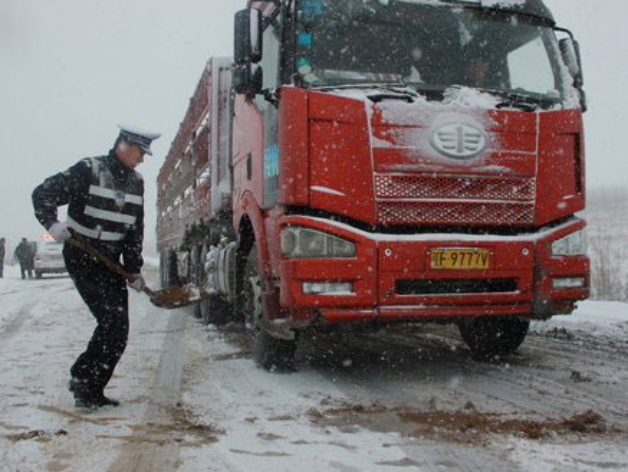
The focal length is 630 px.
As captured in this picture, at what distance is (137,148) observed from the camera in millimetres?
3814

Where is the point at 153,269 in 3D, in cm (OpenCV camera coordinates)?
(-709, 148, 2756)

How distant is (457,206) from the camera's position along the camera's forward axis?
13.8 feet

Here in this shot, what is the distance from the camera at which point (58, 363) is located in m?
5.18

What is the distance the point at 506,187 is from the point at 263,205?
1.72 m

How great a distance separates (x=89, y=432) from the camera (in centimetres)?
322

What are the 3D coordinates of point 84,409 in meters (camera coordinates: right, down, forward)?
(-1.34, 1.01, 3.66)

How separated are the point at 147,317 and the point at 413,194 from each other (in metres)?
5.86

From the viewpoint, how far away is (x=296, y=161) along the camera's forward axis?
158 inches

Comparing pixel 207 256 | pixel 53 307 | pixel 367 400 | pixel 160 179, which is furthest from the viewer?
pixel 160 179

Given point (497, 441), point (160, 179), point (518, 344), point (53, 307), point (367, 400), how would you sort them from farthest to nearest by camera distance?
point (160, 179), point (53, 307), point (518, 344), point (367, 400), point (497, 441)

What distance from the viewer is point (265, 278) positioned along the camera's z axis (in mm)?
4538

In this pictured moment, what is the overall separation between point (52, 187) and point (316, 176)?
1586mm

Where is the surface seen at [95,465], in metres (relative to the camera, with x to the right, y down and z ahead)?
(-0.95, 0.99, 2.73)

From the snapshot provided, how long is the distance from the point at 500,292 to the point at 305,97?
6.08 feet

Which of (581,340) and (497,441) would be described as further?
(581,340)

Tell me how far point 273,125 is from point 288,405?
1.88 m

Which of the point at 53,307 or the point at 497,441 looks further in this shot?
the point at 53,307

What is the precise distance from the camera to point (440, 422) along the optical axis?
3395mm

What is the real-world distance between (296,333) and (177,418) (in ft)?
4.32

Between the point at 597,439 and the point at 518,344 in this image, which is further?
the point at 518,344

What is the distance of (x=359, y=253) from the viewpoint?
157 inches

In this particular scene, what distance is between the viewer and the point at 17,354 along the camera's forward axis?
5637 mm
